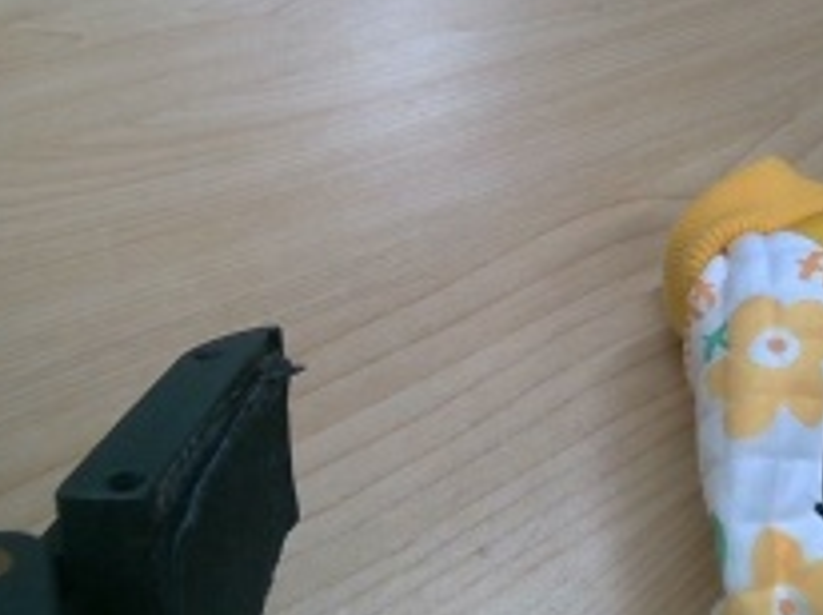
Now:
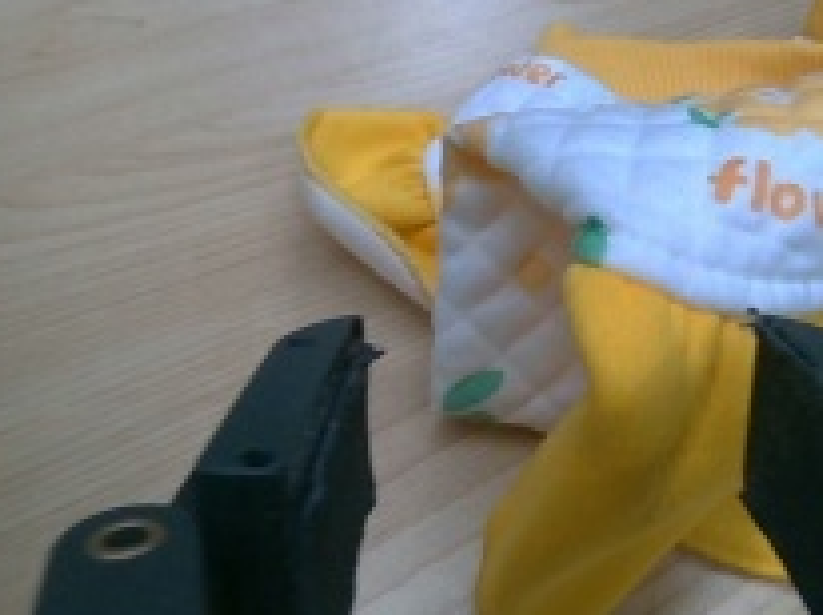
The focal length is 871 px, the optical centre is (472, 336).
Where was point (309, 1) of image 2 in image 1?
[229, 23]
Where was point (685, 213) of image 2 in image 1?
moved
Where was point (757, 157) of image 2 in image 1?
moved
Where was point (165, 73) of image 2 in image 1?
[96, 80]
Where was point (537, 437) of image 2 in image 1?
hidden
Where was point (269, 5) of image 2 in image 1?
[193, 25]
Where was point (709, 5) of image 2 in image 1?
[583, 34]
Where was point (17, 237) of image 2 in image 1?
out of view
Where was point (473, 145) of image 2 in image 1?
moved
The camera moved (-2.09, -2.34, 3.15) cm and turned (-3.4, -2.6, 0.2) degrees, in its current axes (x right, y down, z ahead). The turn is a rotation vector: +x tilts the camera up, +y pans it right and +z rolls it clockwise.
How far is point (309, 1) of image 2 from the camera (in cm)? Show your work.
Same point in image 1: (229, 23)
Lens distortion: small
With the camera's turn undone = (229, 23) rotated by (3.4, 2.6, -0.2) degrees = (265, -32)
Shift in x = 265 - 309 = -44 px
Pixels from centre = 265 - 472 = -207 px
Depth = (focal length × move right - pixels from centre × move ahead) / shift = (871 × (-2.09) - (-207) × 3.15) / (-44) = (-1820.39 - (-652.05)) / (-44) = -1168.34 / (-44) = 26.6 cm
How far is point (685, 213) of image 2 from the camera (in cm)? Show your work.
Same point in image 1: it moved, so can't triangulate
Depth by eye ≈ 12.0 cm
